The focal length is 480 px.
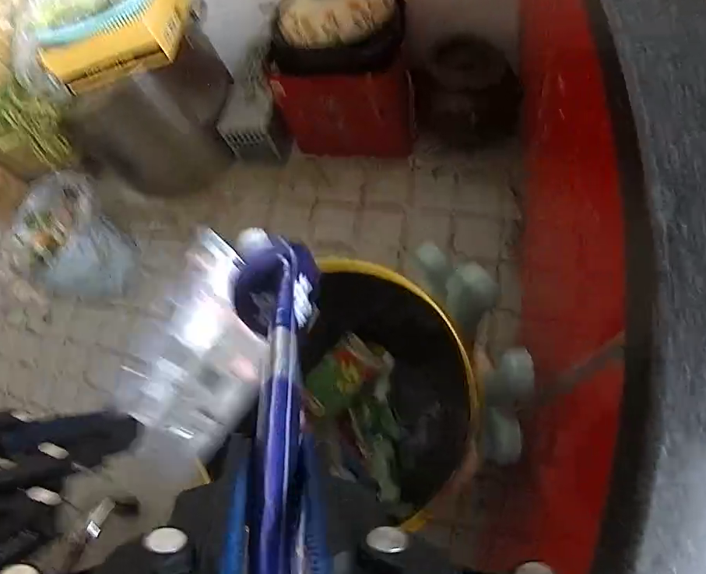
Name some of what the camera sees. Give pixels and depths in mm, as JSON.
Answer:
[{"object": "blue tube", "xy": [277, 446], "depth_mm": 113}]

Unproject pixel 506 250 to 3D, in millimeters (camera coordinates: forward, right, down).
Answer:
(893, 298, -74)

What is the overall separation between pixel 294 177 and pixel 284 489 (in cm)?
100.9

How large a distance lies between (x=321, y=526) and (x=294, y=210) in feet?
3.219

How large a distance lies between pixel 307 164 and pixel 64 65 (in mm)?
572

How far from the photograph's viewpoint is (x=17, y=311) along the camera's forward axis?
3.729ft

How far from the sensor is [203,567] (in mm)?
70

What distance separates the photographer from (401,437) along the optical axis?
20.24 inches

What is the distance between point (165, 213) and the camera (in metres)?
1.111

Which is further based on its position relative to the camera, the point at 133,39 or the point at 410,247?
the point at 410,247

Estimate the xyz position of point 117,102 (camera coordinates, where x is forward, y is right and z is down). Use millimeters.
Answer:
(792, -436, -369)

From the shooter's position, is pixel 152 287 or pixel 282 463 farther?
pixel 152 287

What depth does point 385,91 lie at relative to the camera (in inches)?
33.26

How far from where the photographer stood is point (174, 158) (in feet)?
3.261

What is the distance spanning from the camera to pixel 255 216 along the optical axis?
1.052m

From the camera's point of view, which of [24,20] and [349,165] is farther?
[349,165]

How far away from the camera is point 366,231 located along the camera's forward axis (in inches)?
38.51

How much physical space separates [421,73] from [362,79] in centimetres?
14.6
